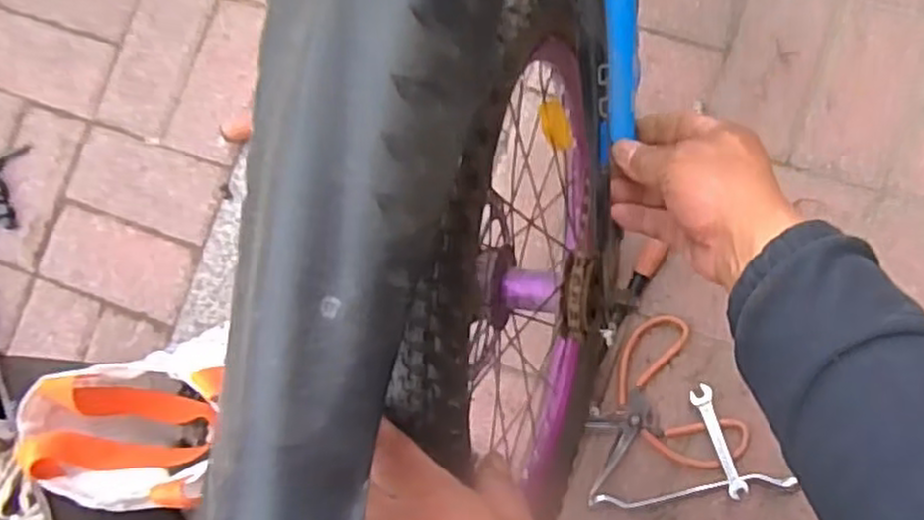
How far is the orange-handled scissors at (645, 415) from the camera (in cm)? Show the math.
Opposite edges: (664, 314), (665, 503)
True size parallel to the image plane ≈ 19.9 cm
Apparent size = √((665 - 664)² + (503 - 314)²) = 189 px
Focal length ≈ 740 px
Depth = focal length · true size / apparent size = 740 · 19.9 / 189 = 77.9 cm
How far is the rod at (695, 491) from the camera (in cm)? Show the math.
Opposite edges: (589, 505), (797, 479)
True size parallel to the image plane ≈ 21.7 cm
Apparent size = √((797 - 589)² + (505 - 479)²) = 210 px
Depth = focal length · true size / apparent size = 740 · 21.7 / 210 = 76.5 cm
